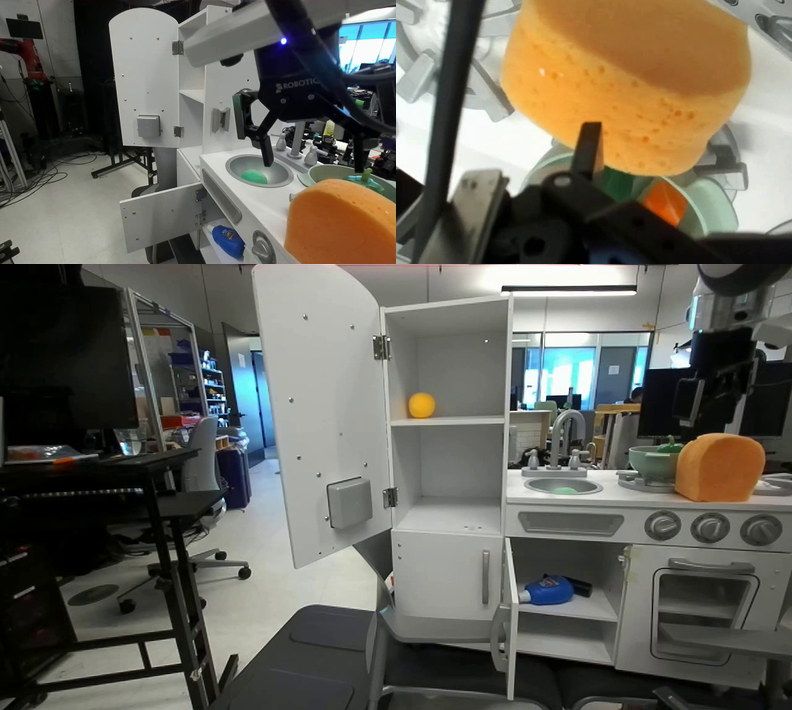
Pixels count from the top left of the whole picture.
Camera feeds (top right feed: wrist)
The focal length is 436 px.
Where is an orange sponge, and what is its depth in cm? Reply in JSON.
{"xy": [622, 57], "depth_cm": 18.8}
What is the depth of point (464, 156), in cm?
37.7
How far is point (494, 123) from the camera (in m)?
0.352
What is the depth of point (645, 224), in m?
0.090
